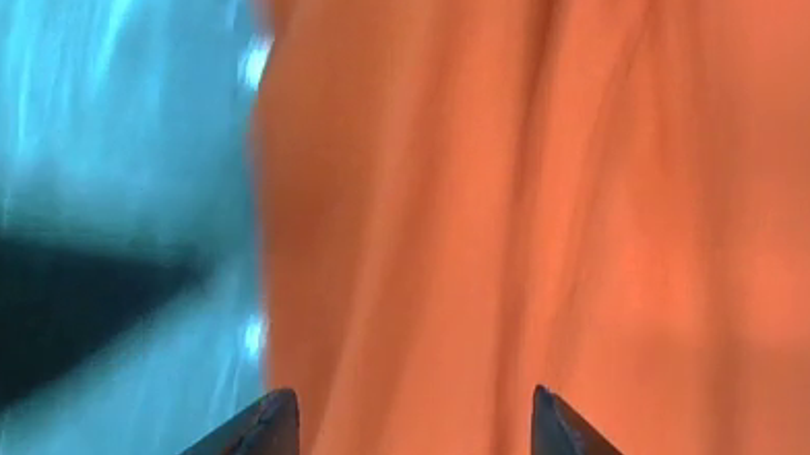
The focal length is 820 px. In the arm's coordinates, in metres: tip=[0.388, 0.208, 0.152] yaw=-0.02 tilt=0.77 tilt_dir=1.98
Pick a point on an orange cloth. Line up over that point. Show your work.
Orange cloth: at (581, 77)
Spot straight below the gripper: (583, 295)
Offset right in the image: about -0.002 m
Offset up in the image: about 0.071 m
Image right, in the arm's axes = (cos(yaw), sin(yaw)) = (cos(-0.02), sin(-0.02)) = (1.000, -0.020)
Image up, in the arm's axes = (-sin(yaw), cos(yaw)) = (0.020, 1.000)
Move = offset right * image right + offset up * image up = -0.002 * (1.000, -0.020) + 0.071 * (0.020, 1.000) = (-0.001, 0.071) m
Goal = tip + move = (0.388, 0.208) + (-0.001, 0.071) = (0.387, 0.279) m
Length of the move = sqrt((-0.001)^2 + 0.071^2) = 0.071 m
Lined up before the move (within 0.02 m)? 0.071 >= 0.02, so no
